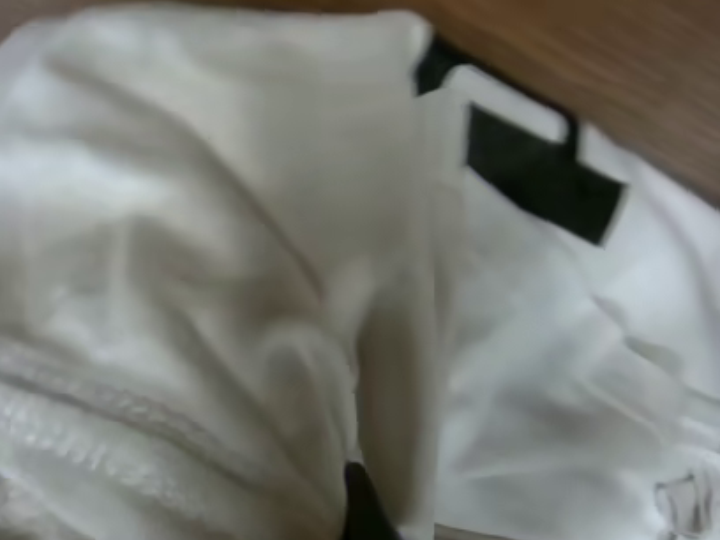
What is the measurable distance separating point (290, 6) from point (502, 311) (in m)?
0.127

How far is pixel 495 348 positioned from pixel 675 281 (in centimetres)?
7.6

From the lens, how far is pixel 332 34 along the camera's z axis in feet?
0.535

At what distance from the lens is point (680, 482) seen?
275 millimetres

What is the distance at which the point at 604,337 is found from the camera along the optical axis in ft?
0.763

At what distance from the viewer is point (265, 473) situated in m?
0.079

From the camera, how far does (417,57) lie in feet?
0.569

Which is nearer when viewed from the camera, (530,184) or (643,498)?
(530,184)

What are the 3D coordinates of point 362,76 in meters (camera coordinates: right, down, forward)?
(0.001, -0.056, 0.169)

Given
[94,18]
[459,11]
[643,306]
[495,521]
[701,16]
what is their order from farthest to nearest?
[495,521] > [643,306] > [701,16] > [459,11] > [94,18]

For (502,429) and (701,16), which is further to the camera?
(502,429)

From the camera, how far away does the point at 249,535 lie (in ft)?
0.227

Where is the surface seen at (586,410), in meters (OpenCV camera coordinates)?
(0.095, 0.059, 0.244)

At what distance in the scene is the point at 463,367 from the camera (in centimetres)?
21.8

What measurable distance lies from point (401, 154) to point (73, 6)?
0.099 meters

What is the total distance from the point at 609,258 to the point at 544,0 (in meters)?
0.095

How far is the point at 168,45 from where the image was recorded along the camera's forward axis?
14.0cm

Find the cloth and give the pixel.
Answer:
[198, 272]
